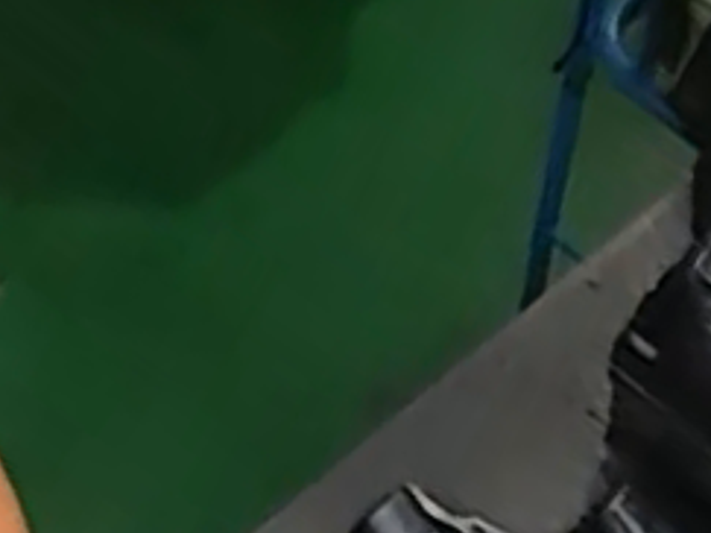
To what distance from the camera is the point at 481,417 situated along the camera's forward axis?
0.709 m

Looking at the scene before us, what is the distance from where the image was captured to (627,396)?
0.639 metres

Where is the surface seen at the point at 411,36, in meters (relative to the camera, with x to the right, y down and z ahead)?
(0.080, -0.325, 2.310)

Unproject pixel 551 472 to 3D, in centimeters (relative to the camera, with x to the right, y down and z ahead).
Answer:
(8.5, 8.9, 69.5)

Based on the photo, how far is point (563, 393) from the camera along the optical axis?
723 mm

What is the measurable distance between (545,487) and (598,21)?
0.827 meters

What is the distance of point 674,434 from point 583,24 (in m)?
0.911

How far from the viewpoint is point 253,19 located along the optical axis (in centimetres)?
234.4

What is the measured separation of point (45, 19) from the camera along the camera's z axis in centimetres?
235.6

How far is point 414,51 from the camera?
2301 millimetres

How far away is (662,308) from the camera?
593mm

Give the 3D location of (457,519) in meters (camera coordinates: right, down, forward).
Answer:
(0.038, 0.093, 0.591)

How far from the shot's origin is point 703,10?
1.210 meters

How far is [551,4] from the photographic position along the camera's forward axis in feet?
7.438
